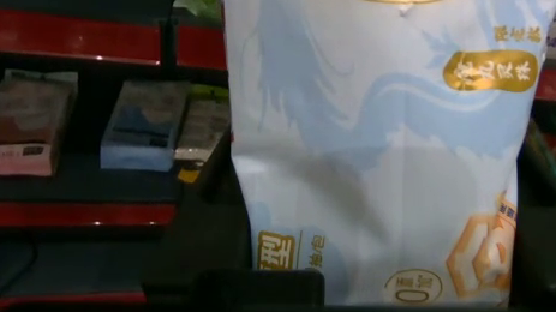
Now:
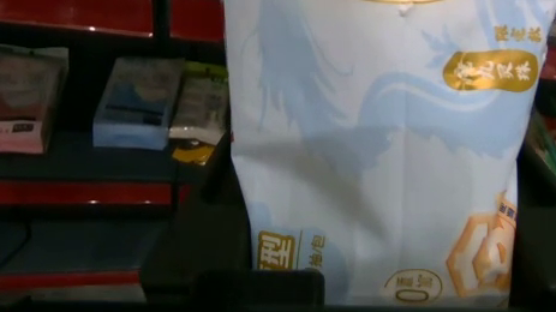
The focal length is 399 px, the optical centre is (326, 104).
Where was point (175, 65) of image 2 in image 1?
[181, 88]
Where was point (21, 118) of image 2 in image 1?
[31, 141]
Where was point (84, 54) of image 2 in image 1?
[93, 78]
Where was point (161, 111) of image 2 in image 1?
[167, 132]
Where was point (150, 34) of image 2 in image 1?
[157, 62]
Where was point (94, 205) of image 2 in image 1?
[99, 227]
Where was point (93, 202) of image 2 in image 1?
[98, 223]
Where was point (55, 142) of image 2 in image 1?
[64, 164]
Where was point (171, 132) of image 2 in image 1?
[176, 154]
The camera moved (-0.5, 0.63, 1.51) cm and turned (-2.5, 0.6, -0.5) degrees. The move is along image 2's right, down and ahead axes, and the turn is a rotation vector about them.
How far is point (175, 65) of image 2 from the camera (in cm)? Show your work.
Same point in image 1: (181, 88)
Lens distortion: small
With the camera's turn undone = (181, 88) rotated by (2.5, -0.6, 0.5) degrees = (176, 69)
Parallax in y = 69 − 65 = 4 px, too small to triangulate
Depth by eye ≈ 77.5 cm
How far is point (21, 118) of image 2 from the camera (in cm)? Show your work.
Same point in image 1: (31, 141)
Lens distortion: small
With the camera's turn undone = (31, 141) rotated by (2.5, -0.6, 0.5) degrees = (25, 121)
Parallax in x = 25 − 21 = 4 px, too small to triangulate
Depth by eye ≈ 64.8 cm
